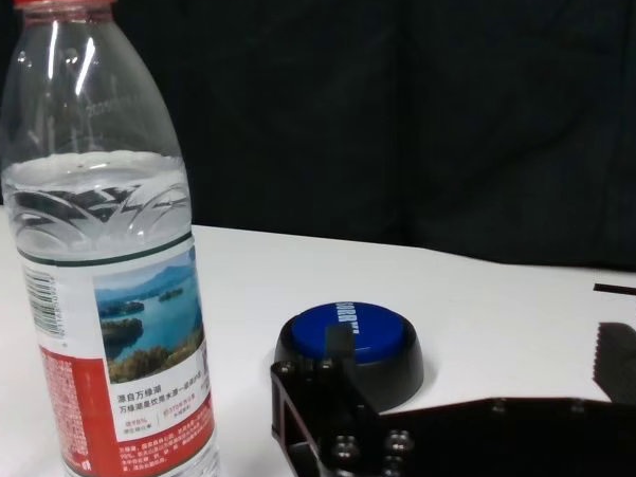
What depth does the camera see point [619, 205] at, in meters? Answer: 0.496 meters
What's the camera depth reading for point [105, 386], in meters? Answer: 0.228 meters
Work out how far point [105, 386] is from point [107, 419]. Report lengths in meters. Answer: 0.014 meters
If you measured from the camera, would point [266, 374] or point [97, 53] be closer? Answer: point [97, 53]
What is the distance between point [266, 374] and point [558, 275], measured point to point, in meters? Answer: 0.270 meters
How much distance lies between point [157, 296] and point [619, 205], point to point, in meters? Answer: 0.399 meters
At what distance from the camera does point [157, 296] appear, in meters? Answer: 0.224 meters
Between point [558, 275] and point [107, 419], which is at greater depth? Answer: point [558, 275]
